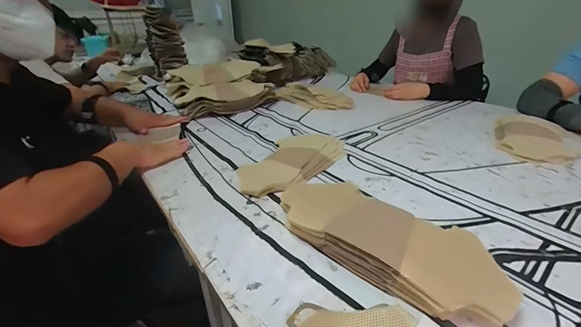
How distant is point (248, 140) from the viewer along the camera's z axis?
876mm

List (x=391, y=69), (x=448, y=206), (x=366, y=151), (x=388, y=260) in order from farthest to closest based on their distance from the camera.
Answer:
(x=391, y=69)
(x=366, y=151)
(x=448, y=206)
(x=388, y=260)

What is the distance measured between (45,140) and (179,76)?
0.495 metres

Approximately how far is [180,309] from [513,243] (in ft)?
2.798

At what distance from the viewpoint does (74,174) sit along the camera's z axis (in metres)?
0.520

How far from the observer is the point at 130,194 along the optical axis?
0.671 metres

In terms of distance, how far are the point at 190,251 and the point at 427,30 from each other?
1448mm

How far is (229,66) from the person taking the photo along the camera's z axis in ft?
3.918

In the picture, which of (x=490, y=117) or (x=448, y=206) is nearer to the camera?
(x=448, y=206)

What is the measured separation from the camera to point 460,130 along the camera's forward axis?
0.882 meters

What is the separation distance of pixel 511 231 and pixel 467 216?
0.067 meters

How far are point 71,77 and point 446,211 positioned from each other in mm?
1840

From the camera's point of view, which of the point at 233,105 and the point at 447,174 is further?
the point at 233,105

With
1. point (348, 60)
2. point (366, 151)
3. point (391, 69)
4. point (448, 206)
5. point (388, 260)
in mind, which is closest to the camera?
point (388, 260)

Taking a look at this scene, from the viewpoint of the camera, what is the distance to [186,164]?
742 mm

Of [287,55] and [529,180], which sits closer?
[529,180]

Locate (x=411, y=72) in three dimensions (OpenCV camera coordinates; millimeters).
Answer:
(534, -401, 1294)

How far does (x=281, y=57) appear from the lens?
1380 millimetres

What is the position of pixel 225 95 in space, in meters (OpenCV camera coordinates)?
(-0.258, -0.270, 1.171)

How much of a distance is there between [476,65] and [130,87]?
1607mm

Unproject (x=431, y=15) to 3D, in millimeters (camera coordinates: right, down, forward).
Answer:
(650, -681, 1356)

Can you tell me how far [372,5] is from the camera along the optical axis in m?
2.053

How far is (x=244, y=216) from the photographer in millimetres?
534
